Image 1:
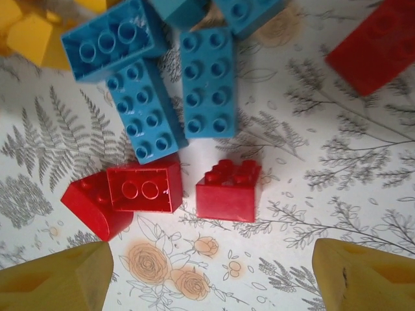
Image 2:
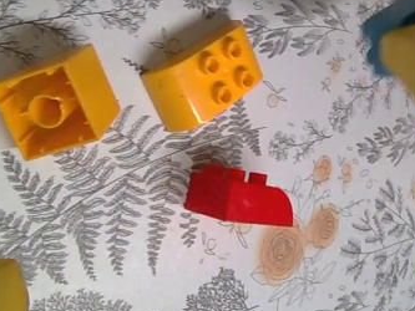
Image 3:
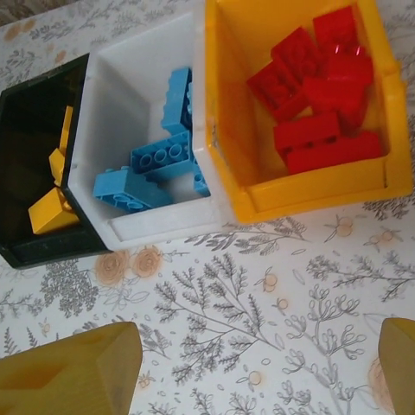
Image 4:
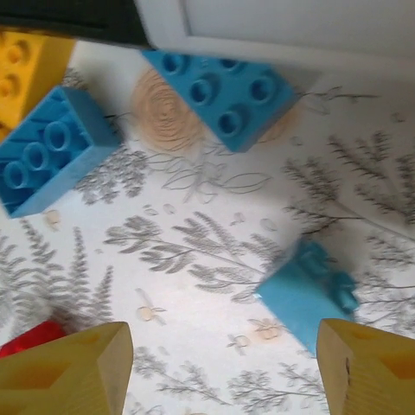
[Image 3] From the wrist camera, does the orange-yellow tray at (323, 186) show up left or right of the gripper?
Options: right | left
right
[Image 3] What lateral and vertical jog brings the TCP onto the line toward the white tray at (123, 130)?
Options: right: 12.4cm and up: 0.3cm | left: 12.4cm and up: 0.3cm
left: 12.4cm and up: 0.3cm
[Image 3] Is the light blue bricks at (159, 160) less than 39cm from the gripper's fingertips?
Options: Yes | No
Yes
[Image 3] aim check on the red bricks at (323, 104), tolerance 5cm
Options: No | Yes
No
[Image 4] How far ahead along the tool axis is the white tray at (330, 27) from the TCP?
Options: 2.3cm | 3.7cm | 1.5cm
3.7cm
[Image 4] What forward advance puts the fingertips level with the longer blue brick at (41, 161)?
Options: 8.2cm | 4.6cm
8.2cm
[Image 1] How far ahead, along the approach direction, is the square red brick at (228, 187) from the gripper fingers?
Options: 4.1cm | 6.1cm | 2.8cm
4.1cm
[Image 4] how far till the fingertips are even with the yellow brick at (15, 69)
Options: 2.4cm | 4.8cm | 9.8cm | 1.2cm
9.8cm
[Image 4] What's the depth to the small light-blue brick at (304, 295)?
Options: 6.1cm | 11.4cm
11.4cm
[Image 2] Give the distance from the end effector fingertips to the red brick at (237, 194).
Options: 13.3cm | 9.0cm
13.3cm
